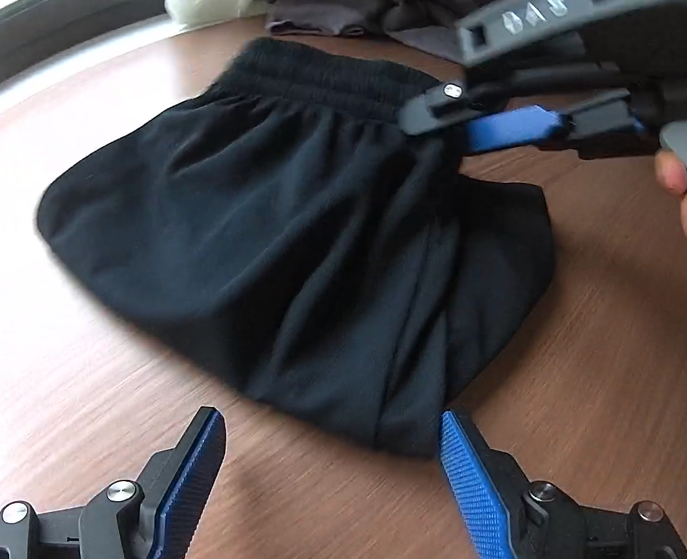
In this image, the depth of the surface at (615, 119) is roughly 14 centimeters.
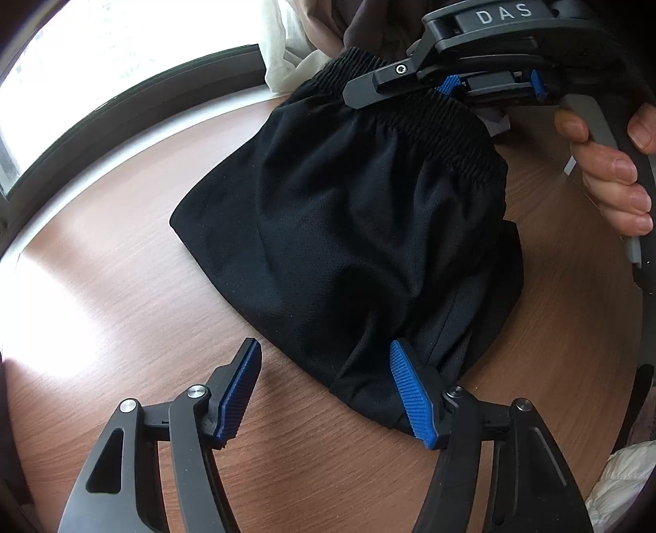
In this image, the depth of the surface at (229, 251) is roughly 15 centimeters.
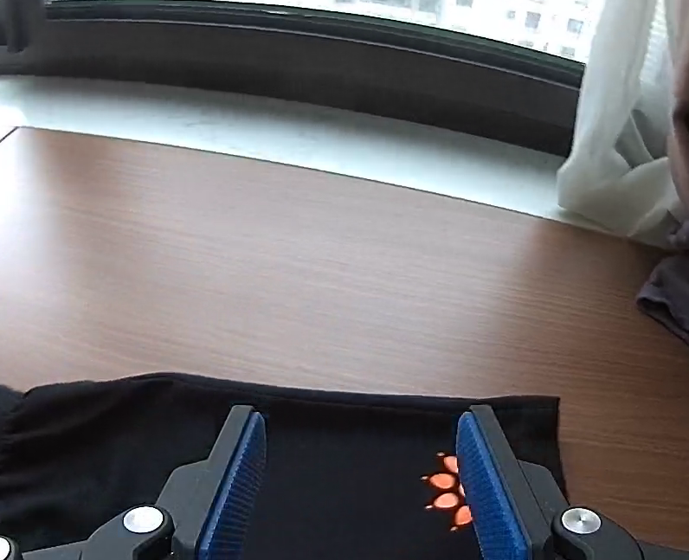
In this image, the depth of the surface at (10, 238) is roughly 37 centimeters.
